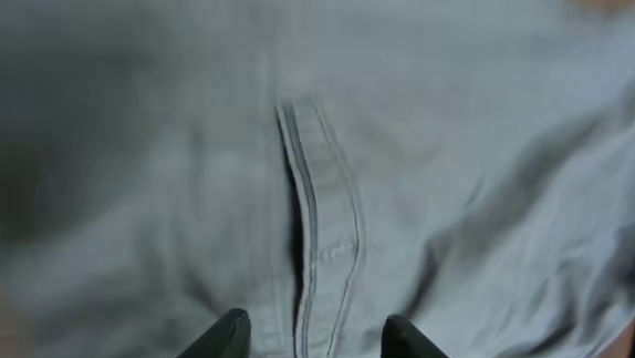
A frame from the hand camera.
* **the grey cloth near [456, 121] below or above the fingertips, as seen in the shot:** above
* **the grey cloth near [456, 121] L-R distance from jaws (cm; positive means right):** 9
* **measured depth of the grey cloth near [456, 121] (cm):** 23
